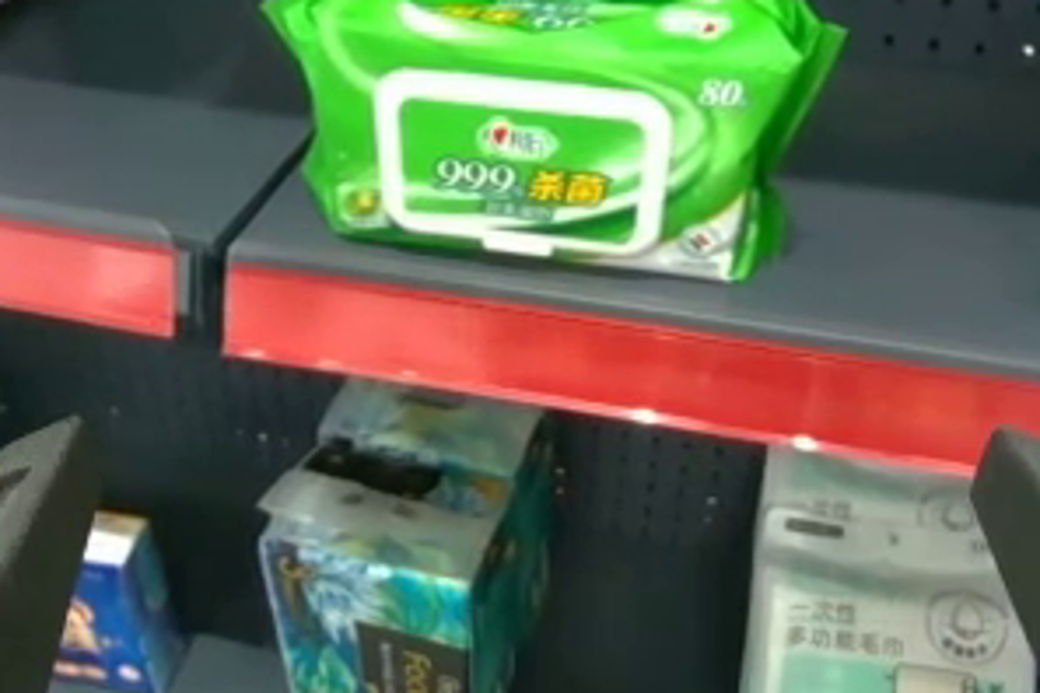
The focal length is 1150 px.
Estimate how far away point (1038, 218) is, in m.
0.52
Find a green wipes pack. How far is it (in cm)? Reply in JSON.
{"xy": [548, 117], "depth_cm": 43.2}
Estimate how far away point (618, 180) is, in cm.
44.5
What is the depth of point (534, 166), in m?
0.45
